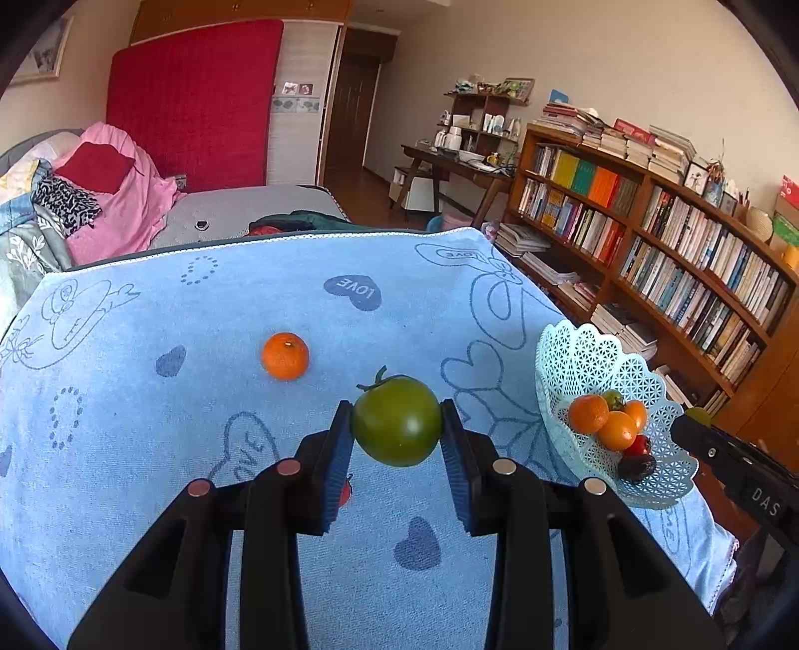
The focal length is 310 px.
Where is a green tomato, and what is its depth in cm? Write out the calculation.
Pixel: (398, 414)
Edge pixels: (355, 403), (439, 437)
Apparent span = √((439 - 355)² + (437 - 403)²) = 91 px
Actual span ≈ 3.4 cm
Distance from the camera = focal length × actual span / apparent span = 310 × 3.4 / 91 = 11.6 cm
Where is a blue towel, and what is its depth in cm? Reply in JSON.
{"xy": [134, 382], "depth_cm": 19.4}
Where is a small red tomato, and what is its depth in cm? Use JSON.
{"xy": [642, 445], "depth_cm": 21.0}
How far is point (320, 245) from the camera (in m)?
0.439
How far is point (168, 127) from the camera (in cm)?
172.5
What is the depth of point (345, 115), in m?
4.288
